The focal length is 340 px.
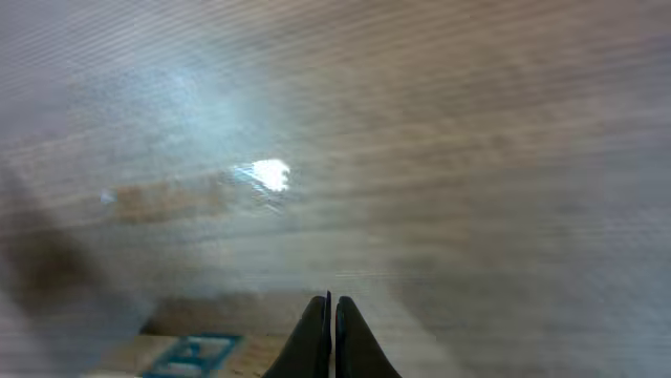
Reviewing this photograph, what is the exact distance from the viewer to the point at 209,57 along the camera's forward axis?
0.12 m

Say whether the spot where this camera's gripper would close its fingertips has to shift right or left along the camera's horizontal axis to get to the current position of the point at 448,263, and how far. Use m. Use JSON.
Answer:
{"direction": "right", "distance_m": 0.039}

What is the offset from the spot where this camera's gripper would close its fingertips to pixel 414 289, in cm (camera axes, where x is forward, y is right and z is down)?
(2.4, 2.9, 0.0)

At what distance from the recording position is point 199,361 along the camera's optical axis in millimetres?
130

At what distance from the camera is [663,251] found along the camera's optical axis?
0.315 ft

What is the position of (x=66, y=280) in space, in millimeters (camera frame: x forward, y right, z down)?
(167, -132, 46)

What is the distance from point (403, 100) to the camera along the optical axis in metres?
0.11

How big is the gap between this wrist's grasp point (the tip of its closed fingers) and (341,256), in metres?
0.03

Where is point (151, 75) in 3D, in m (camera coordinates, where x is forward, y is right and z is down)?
(0.133, -0.071, -0.044)

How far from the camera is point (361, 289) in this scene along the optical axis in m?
0.12

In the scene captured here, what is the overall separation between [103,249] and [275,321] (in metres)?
0.09

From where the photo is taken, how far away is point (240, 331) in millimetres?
143

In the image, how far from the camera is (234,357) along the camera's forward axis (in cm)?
13.1

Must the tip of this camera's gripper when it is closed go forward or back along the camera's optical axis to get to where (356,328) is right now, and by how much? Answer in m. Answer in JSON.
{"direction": "back", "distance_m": 0.023}

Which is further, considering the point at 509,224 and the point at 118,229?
the point at 118,229

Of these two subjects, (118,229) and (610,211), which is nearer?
(610,211)

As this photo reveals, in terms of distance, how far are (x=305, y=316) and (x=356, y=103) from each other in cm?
6.9

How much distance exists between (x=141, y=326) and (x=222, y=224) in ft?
0.24

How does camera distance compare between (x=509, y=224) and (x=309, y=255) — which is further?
(x=309, y=255)

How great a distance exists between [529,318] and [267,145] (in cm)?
10.6

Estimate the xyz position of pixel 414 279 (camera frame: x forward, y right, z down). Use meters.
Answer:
(0.118, 0.029, 0.032)

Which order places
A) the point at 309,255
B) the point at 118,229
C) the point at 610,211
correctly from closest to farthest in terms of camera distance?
the point at 610,211 < the point at 309,255 < the point at 118,229

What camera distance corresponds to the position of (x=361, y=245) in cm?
12.1

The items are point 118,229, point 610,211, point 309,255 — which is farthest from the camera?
point 118,229

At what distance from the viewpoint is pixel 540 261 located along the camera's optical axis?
4.15 inches

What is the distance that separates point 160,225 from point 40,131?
0.07 m
